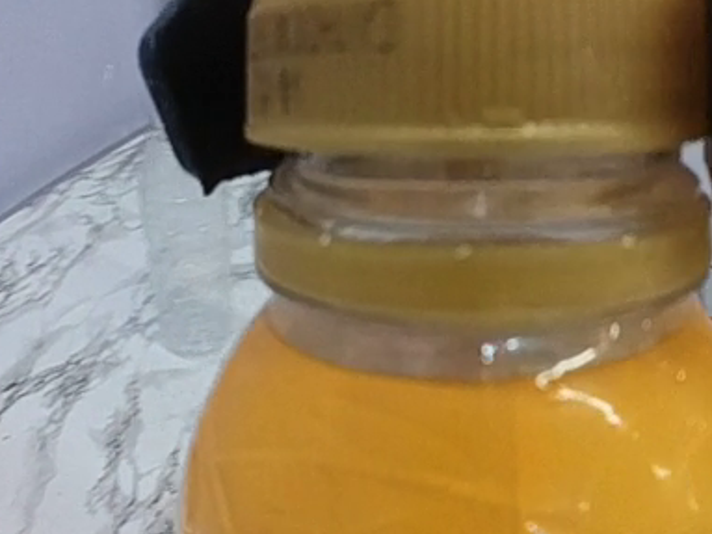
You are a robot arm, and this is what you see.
What distance separates the point at [541, 92] from the camera?
Looks like 4.7 cm.

Can you tell how far the point at [277, 324] is from the camera?
Its depth is about 6.9 cm.

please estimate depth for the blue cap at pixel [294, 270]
I can't tell, because I don't see any blue cap.

Please report the distance between the lens and the ribbed orange screw cap at pixel [476, 45].
Depth: 4.7 cm.

